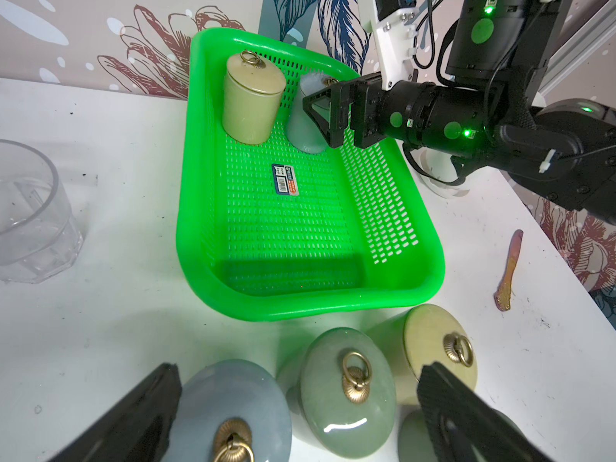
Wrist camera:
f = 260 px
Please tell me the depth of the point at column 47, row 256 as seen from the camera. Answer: 20.6 cm
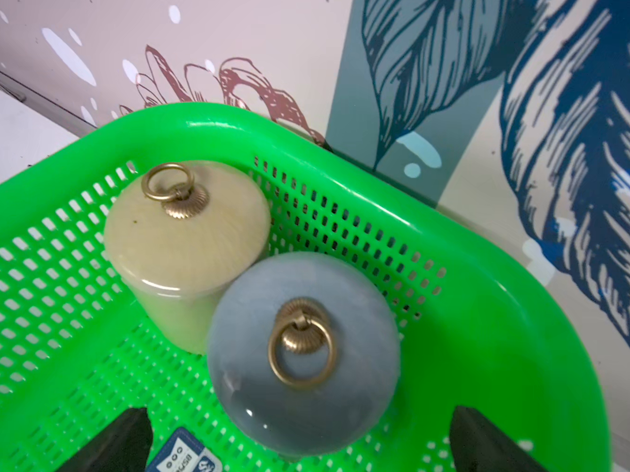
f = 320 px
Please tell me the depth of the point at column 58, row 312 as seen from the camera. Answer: 17.6 cm
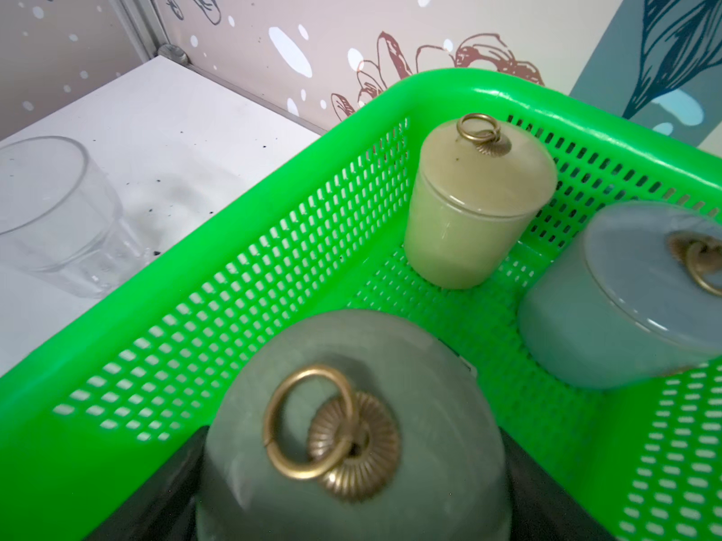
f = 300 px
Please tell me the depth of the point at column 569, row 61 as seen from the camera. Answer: 21.9 cm
